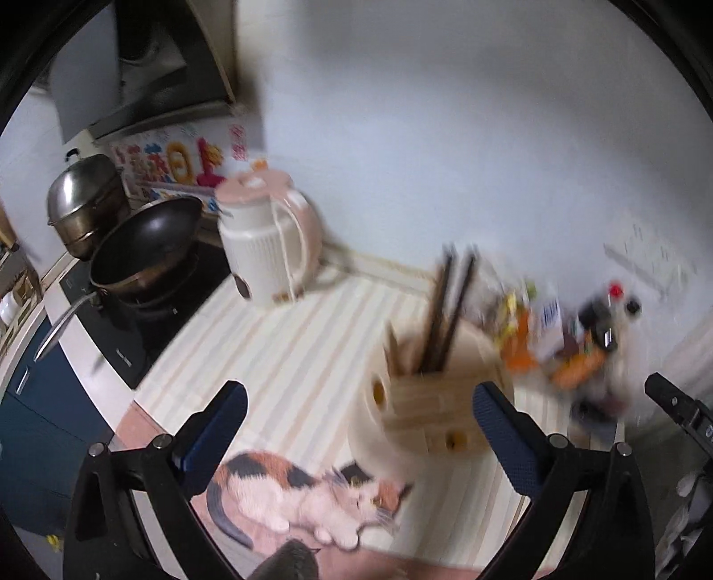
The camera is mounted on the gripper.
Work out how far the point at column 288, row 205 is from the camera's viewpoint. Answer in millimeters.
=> 362
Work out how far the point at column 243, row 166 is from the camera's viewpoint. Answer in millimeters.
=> 506
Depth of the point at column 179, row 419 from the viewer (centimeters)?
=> 34.8
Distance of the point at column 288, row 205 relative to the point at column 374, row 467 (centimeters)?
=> 36.7
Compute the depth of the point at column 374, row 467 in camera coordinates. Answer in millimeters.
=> 293
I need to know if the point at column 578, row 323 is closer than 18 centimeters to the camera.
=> no
